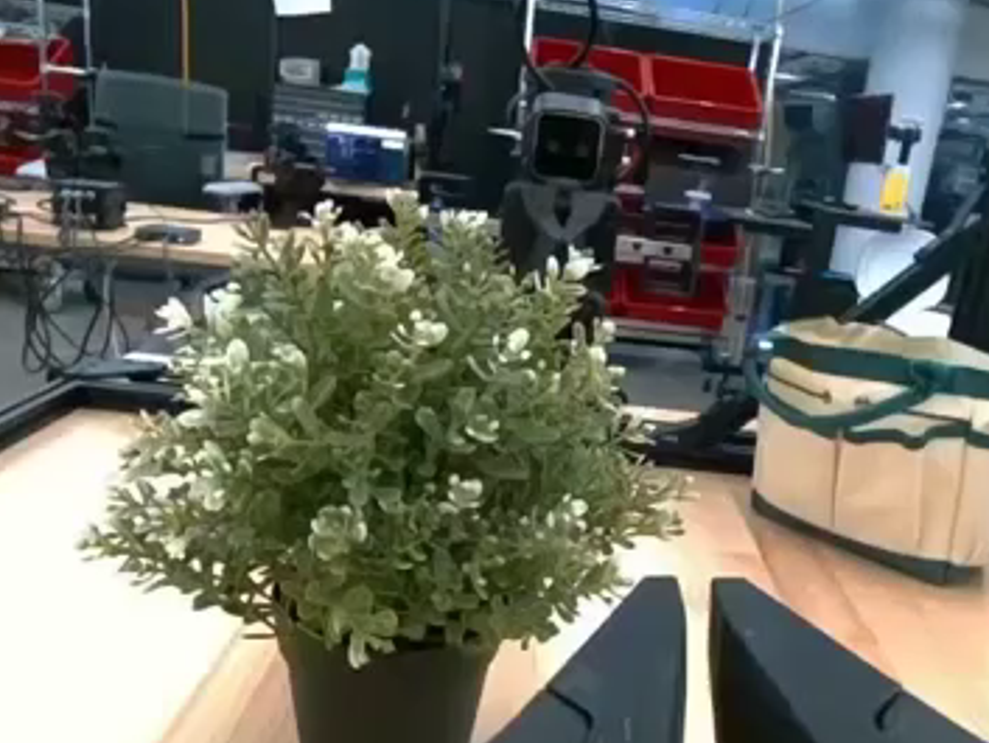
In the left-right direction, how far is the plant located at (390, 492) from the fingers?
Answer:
Left 2.9 in
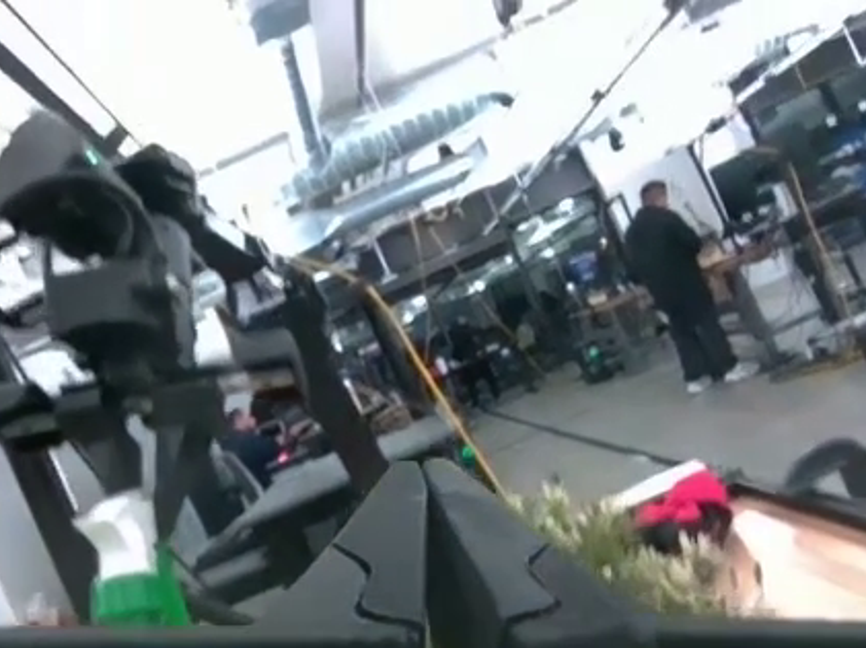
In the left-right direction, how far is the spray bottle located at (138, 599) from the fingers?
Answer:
Left 4.1 in
